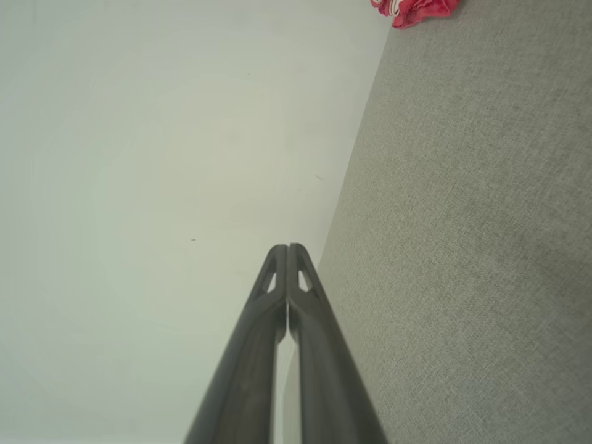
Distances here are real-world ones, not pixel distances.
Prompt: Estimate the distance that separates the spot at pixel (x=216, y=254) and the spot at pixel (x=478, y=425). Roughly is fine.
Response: 549mm

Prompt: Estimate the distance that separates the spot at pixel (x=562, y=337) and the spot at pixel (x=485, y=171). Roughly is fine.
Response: 101mm

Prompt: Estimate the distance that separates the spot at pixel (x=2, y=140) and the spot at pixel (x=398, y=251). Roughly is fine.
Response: 637mm

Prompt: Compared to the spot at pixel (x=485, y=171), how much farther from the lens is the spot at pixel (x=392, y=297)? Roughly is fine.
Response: 76mm

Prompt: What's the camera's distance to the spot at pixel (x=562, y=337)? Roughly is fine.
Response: 126mm

